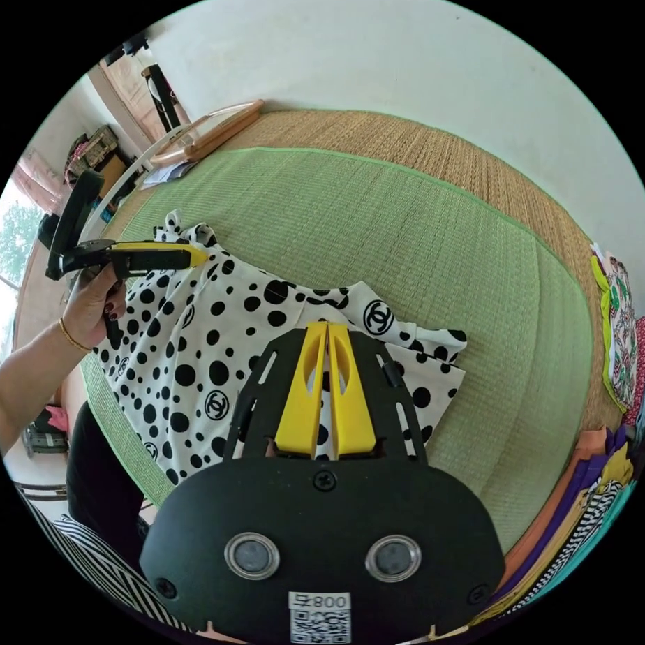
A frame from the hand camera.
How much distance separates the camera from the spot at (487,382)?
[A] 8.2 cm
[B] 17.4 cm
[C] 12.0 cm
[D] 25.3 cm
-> [B] 17.4 cm
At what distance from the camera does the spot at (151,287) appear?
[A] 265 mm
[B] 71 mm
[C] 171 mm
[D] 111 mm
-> [A] 265 mm
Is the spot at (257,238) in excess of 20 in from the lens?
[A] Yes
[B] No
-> [B] No
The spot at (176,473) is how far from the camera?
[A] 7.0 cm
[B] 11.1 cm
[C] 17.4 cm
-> [C] 17.4 cm
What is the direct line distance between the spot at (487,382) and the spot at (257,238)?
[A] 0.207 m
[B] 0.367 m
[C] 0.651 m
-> [B] 0.367 m
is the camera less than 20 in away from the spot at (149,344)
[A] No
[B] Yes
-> [B] Yes
